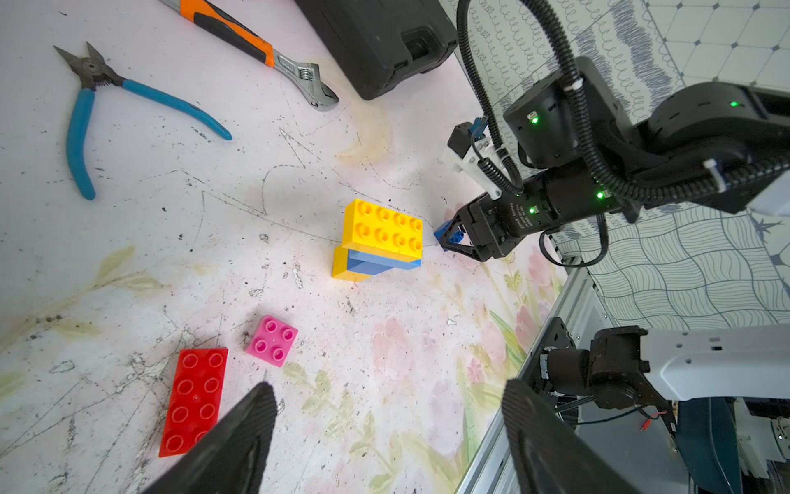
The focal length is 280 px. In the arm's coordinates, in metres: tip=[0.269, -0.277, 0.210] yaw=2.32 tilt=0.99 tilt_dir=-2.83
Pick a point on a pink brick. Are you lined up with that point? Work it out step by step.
Pink brick: pixel (272, 341)
Going straight down, the gripper lands at: (272, 376)
Offset right in the image ≈ -0.008 m
Offset up in the image ≈ 0.025 m
Image right, in the arm's axes = (cos(yaw), sin(yaw)) = (cos(2.32), sin(2.32)) = (-0.681, 0.732)
Image up, in the arm's axes = (-sin(yaw), cos(yaw)) = (-0.732, -0.681)
Move = offset right × image right + offset up × image up = -0.008 × (-0.681, 0.732) + 0.025 × (-0.732, -0.681) = (-0.013, -0.023) m
Target = tip + move = (0.269, -0.277) + (-0.013, -0.023) = (0.256, -0.300) m
Length of the move = √((-0.013)² + (-0.023)²) = 0.026 m
Lined up (within 0.02 m)? 0.026 ≥ 0.02, so no
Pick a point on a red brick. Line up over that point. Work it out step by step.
Red brick: pixel (195, 401)
Going straight down, the gripper lands at: (272, 376)
Offset right in the image ≈ -0.055 m
Offset up in the image ≈ -0.014 m
Image right, in the arm's axes = (cos(yaw), sin(yaw)) = (cos(2.32), sin(2.32)) = (-0.681, 0.732)
Image up, in the arm's axes = (-sin(yaw), cos(yaw)) = (-0.732, -0.681)
Move = offset right × image right + offset up × image up = -0.055 × (-0.681, 0.732) + (-0.014) × (-0.732, -0.681) = (0.048, -0.031) m
Target = tip + move = (0.269, -0.277) + (0.048, -0.031) = (0.317, -0.308) m
Length of the move = √(0.048² + (-0.031)²) = 0.057 m
Lined up already (within 0.02 m)? 0.057 ≥ 0.02, so no
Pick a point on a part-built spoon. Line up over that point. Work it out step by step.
Part-built spoon: pixel (382, 239)
Going straight down, the gripper lands at: (272, 376)
Offset right in the image ≈ 0.041 m
Offset up in the image ≈ 0.090 m
Image right, in the arm's axes = (cos(yaw), sin(yaw)) = (cos(2.32), sin(2.32)) = (-0.681, 0.732)
Image up, in the arm's axes = (-sin(yaw), cos(yaw)) = (-0.732, -0.681)
Move = offset right × image right + offset up × image up = 0.041 × (-0.681, 0.732) + 0.090 × (-0.732, -0.681) = (-0.094, -0.031) m
Target = tip + move = (0.269, -0.277) + (-0.094, -0.031) = (0.175, -0.308) m
Length of the move = √((-0.094)² + (-0.031)²) = 0.099 m
Lined up already (within 0.02 m)? 0.099 ≥ 0.02, so no
